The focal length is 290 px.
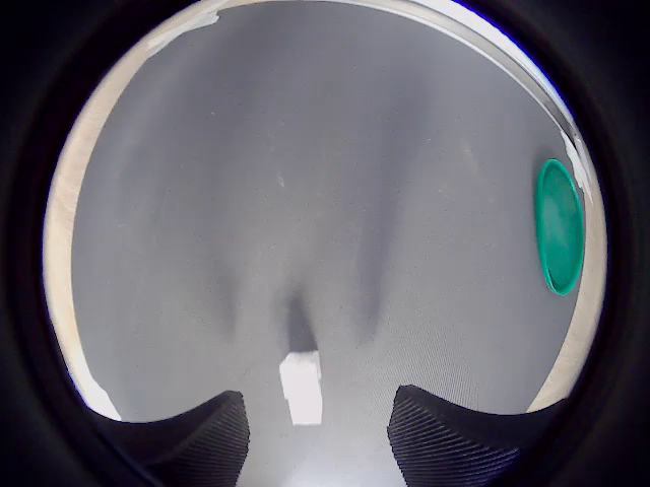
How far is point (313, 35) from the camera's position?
0.10m

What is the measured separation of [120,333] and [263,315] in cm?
9.8

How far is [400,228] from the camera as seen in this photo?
106 millimetres

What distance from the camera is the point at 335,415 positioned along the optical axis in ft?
0.36

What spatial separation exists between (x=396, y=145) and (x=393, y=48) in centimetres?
6.4

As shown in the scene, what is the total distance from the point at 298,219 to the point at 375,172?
0.03 meters

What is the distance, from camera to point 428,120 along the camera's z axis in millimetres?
104

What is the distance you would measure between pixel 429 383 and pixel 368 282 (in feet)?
0.19

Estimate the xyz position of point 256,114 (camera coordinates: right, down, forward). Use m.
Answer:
(-0.030, -0.057, 0.102)

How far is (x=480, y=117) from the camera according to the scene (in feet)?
0.34

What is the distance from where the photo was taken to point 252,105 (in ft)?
0.34

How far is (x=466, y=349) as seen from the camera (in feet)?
0.36

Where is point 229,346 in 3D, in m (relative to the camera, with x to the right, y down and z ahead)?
(-0.041, 0.040, 0.107)

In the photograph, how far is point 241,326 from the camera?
0.11 meters

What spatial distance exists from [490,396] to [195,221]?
0.18 metres

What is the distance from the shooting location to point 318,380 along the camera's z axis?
0.11 metres

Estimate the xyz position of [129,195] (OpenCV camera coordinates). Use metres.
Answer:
(-0.100, -0.028, 0.103)

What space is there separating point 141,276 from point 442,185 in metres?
0.14
